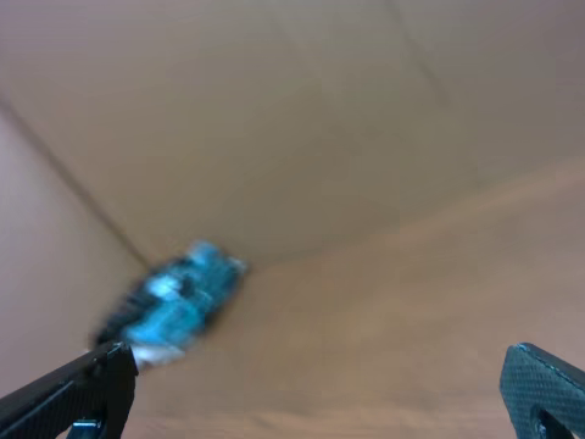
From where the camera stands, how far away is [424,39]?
0.51 metres

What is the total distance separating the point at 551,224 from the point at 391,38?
0.31 meters

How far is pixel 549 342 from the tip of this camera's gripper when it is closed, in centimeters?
28.8

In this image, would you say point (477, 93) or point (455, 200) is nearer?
point (477, 93)

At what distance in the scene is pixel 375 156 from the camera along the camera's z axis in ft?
2.07

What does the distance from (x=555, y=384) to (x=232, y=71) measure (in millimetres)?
662

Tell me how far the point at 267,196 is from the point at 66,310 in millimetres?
591

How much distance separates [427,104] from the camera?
0.55 m

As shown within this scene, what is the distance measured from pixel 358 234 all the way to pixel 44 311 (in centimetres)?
75.2

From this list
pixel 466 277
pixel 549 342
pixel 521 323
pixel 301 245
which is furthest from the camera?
pixel 301 245

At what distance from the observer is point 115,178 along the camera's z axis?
36.81 inches

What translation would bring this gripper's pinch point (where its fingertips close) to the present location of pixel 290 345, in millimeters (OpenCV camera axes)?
(-8, 129, 419)

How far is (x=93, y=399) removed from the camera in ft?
0.27

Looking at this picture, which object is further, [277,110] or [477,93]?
[277,110]

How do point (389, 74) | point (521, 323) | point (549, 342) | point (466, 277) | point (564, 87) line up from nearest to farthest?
point (549, 342)
point (521, 323)
point (466, 277)
point (564, 87)
point (389, 74)

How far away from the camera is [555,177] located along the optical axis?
484 millimetres

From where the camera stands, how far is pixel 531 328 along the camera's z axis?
0.32 meters

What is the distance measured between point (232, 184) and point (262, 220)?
0.306 feet

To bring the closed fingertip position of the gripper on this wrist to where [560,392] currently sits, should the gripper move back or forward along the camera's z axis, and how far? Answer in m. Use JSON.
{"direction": "back", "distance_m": 0.024}

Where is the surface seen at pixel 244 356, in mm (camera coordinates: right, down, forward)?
(-66, 192, 560)

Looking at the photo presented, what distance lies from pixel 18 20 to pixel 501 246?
93.9 cm

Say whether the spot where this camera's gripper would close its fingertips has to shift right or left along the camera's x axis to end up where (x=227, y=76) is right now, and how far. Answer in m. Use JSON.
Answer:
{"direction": "left", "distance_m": 0.113}

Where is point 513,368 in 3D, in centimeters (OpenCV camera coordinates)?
(5.1, 3.4, 8.7)

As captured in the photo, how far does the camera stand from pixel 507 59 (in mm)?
483

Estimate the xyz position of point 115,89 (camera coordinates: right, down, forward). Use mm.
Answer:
(-342, -252, 784)

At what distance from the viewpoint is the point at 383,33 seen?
529 mm

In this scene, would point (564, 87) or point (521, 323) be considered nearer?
point (521, 323)
